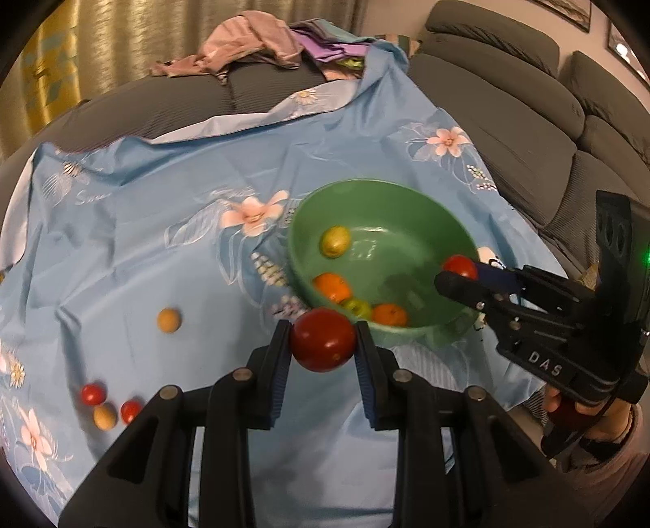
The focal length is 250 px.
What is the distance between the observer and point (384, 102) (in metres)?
0.58

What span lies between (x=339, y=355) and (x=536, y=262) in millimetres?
530

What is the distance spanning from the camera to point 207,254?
288 mm

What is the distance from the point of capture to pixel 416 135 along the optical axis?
58.1 cm

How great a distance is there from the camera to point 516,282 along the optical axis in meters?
0.14

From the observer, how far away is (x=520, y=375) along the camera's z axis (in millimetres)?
226

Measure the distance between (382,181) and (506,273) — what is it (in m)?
0.20

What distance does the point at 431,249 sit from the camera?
0.31 m

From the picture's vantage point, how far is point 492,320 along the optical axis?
116 mm

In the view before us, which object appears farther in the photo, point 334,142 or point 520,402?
point 334,142

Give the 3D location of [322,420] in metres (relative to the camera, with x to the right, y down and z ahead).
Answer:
(-0.003, 0.124, 0.173)

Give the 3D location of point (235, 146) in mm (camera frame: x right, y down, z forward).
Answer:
(-197, -260, 471)

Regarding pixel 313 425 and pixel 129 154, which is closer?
pixel 313 425

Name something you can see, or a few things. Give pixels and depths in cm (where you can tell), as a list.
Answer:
- blue floral cloth (163, 228): 27.6 cm
- green bowl (390, 195): 30.9 cm
- small green fruit (358, 308)
- red tomato (323, 339): 10.1 cm
- grey sofa (508, 134): 50.7 cm

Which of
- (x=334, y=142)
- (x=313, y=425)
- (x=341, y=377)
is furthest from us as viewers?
(x=334, y=142)

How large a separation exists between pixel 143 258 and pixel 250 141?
1.195ft

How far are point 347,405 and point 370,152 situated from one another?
21.05 inches

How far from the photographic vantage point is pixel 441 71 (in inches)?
22.03
